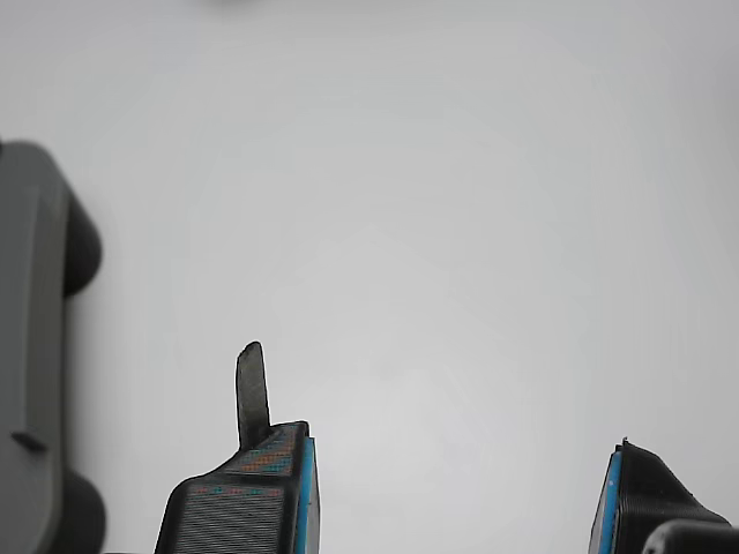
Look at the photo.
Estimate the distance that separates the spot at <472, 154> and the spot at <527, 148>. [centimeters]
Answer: About 2.4 centimeters, straight-line.
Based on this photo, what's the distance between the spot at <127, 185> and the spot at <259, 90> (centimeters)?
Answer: They're about 7.5 centimeters apart.
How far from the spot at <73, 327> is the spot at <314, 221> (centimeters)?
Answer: My estimate is 11.1 centimeters.
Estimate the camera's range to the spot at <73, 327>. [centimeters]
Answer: The depth is 30.8 centimeters.
